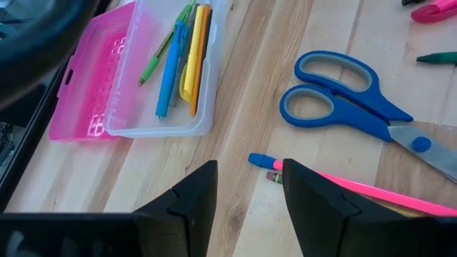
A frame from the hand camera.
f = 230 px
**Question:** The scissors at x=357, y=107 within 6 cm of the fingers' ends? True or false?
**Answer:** false

